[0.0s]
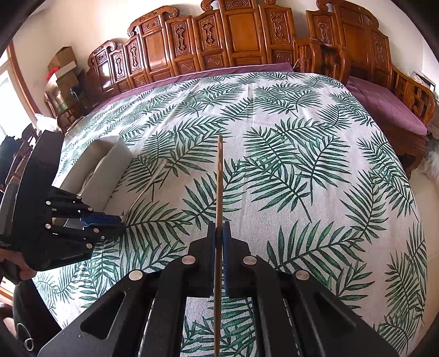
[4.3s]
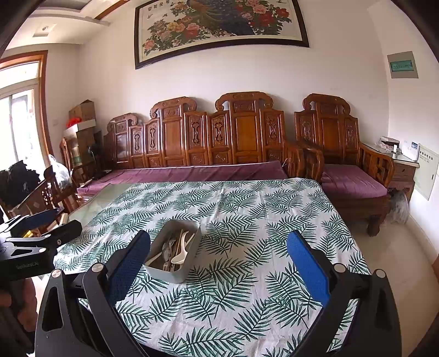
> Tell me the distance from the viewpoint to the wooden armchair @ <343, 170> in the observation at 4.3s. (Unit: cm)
110.4 cm
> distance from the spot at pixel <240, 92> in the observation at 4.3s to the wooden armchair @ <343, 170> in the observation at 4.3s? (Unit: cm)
111.4 cm
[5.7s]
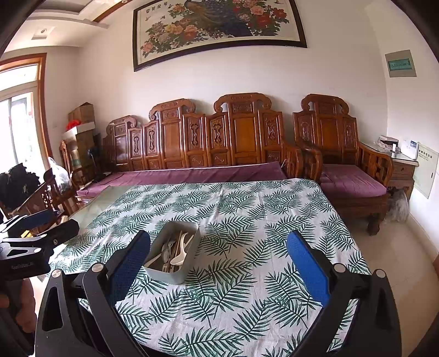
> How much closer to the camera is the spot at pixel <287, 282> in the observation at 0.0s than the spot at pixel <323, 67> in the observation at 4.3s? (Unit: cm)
100.5 cm
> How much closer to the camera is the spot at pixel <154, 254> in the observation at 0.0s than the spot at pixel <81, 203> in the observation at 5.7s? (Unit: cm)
122.4 cm
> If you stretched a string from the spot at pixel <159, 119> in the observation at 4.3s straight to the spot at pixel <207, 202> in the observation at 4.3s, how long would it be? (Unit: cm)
124.9 cm
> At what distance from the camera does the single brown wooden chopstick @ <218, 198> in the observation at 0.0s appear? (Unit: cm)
14.4 cm
